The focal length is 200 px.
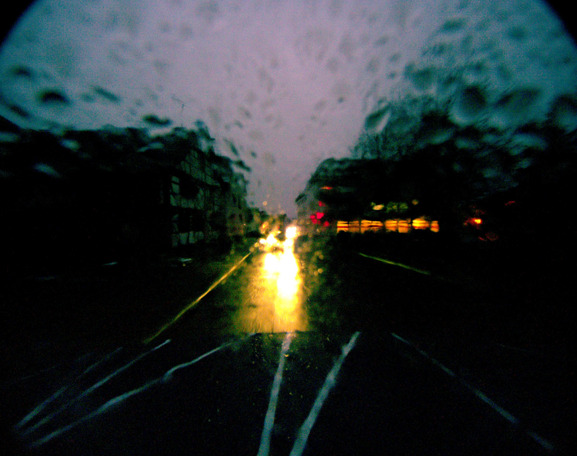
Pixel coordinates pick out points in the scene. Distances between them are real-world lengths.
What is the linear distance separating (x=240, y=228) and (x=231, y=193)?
502 centimetres

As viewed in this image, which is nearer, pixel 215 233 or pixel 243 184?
pixel 215 233

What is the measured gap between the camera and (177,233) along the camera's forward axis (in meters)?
12.2

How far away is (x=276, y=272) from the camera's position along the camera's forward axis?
796 centimetres

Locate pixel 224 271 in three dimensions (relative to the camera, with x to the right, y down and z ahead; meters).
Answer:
(-2.63, 1.70, 8.26)

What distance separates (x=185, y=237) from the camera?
1298 cm

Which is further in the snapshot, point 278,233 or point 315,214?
point 315,214

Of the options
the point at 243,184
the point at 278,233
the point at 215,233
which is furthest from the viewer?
the point at 243,184

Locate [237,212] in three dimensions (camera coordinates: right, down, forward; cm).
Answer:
(-611, -212, 2396)

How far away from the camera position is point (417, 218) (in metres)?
32.5

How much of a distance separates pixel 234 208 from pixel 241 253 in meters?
10.1

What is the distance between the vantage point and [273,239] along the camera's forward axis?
1635 cm

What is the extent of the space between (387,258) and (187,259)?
9423 mm

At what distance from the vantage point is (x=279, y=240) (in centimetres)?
1631

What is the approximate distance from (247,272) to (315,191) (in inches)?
1167

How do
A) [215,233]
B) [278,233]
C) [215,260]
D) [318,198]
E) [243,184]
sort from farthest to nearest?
[318,198], [243,184], [215,233], [278,233], [215,260]

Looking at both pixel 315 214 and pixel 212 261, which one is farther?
pixel 315 214

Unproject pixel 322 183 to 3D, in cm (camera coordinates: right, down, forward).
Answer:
(581, -829, 3564)

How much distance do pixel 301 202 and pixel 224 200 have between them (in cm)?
3665

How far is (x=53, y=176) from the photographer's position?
11.4 m

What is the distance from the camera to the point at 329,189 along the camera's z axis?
1608 inches

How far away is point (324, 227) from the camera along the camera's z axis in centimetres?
3612

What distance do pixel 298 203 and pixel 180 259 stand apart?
56.3 m
